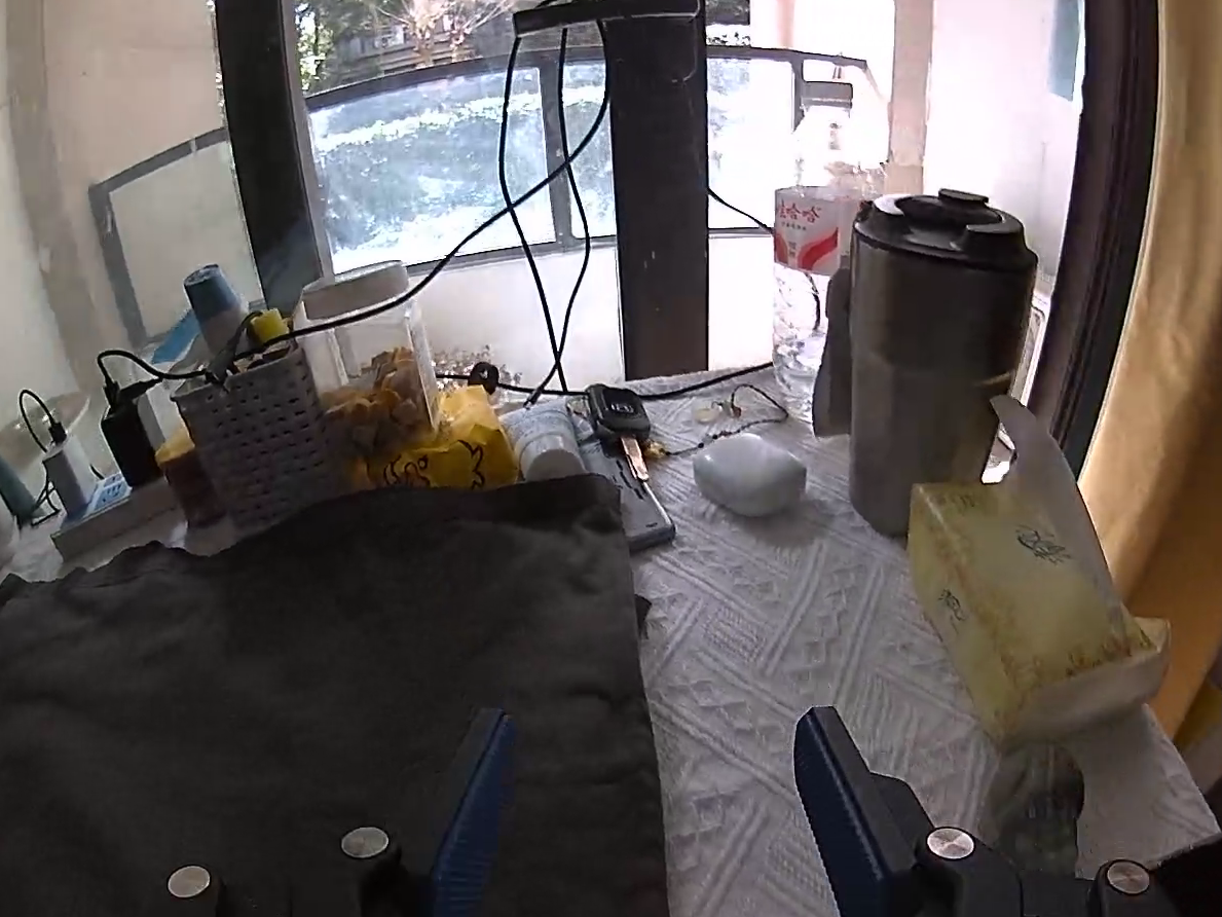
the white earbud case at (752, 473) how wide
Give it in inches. 2.5
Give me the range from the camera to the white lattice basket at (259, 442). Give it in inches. 13.0
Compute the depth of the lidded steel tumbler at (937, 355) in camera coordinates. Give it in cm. 24.7
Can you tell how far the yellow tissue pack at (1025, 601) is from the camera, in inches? 8.2
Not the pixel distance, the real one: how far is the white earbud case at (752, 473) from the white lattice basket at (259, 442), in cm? 29.6
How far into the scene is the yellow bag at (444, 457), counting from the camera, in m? 0.346
